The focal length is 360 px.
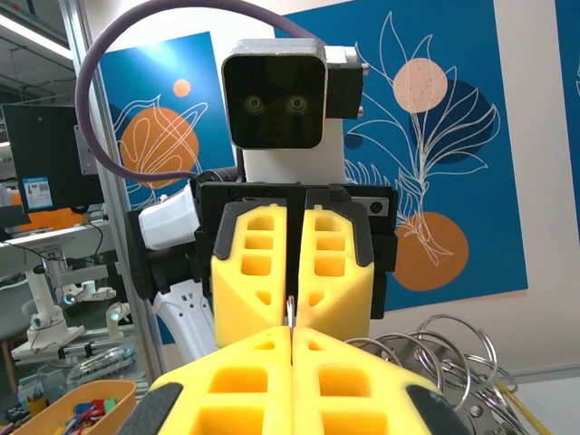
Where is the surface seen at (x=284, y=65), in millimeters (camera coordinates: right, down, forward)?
(-2, -59, 139)

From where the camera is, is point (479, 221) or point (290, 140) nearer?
point (290, 140)

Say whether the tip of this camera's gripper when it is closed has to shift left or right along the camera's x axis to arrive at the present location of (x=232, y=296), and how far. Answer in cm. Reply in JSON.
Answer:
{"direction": "left", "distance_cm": 1.9}

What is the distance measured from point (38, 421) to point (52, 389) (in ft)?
7.08

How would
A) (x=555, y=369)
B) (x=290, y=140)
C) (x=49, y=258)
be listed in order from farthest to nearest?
(x=49, y=258) → (x=555, y=369) → (x=290, y=140)

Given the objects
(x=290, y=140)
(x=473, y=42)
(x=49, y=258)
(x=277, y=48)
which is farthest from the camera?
(x=49, y=258)

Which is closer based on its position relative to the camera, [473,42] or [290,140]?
[290,140]

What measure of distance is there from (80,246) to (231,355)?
2.946ft

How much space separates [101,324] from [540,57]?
4.702 ft

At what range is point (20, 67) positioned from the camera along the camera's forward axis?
4.43 meters

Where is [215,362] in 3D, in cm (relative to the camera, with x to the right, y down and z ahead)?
(-1.5, 2.9, 7.2)

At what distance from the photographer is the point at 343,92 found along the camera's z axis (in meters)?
0.15

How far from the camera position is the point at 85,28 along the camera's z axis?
695 millimetres

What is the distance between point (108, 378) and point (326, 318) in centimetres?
98.0

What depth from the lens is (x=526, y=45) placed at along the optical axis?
2.147 ft

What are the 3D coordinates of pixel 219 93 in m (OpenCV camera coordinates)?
(-0.135, -0.243, 0.699)

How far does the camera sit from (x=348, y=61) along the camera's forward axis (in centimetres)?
14.9

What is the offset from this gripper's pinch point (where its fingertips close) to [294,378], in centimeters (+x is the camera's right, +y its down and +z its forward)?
(0.0, -0.4, -2.8)

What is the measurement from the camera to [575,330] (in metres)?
0.72

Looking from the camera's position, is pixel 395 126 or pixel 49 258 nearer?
pixel 395 126

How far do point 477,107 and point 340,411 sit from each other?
75.0 centimetres

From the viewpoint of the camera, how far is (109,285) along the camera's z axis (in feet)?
3.80

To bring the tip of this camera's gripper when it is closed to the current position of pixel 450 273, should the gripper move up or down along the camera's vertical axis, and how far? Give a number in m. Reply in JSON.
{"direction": "down", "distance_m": 0.079}

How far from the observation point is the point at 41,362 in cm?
113.1

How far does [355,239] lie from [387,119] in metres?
0.61

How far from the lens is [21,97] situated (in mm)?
4483

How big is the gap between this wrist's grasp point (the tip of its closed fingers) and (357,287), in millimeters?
31
